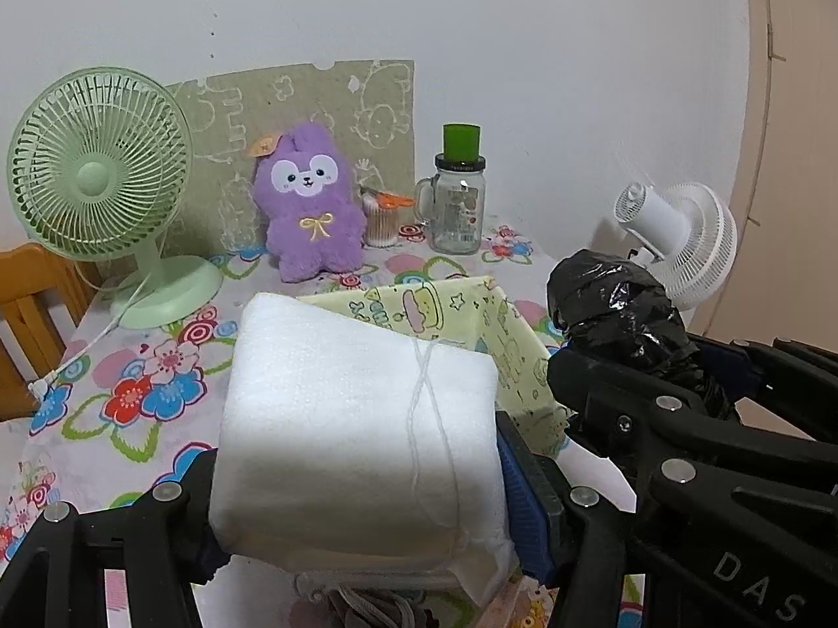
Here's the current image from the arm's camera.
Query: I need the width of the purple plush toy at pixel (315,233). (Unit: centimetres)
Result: about 11.9 centimetres
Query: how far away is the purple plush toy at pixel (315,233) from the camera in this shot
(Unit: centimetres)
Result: about 50.6 centimetres
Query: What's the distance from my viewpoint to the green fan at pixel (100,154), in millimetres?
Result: about 300 millimetres
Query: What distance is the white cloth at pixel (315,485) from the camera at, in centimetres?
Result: about 7.4 centimetres
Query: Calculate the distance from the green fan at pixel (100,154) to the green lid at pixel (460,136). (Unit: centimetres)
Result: about 43.0 centimetres
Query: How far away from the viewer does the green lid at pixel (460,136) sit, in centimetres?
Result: about 49.1 centimetres
